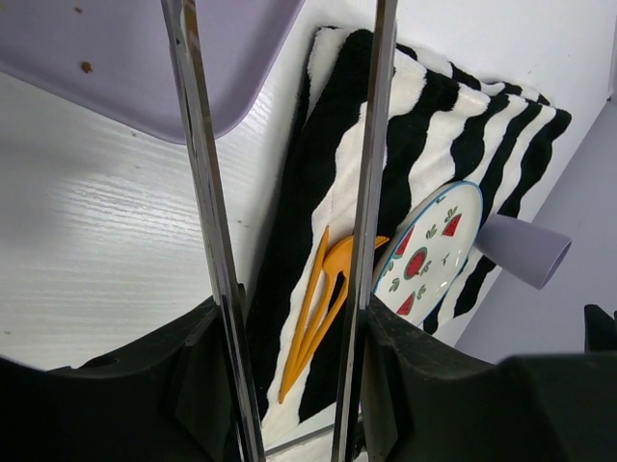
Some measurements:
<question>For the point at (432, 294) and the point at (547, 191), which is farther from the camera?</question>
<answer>The point at (547, 191) lies farther out.</answer>
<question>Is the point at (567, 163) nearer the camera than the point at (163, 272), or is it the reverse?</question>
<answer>The point at (163, 272) is nearer.</answer>
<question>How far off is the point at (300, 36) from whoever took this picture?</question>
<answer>Approximately 19.3 centimeters.</answer>
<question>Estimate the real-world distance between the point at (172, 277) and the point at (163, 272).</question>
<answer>Estimated: 0.7 centimeters.</answer>
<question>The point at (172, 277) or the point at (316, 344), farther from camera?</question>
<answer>My answer is the point at (316, 344).</answer>
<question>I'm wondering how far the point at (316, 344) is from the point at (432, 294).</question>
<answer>Best guess: 21.2 centimeters.</answer>
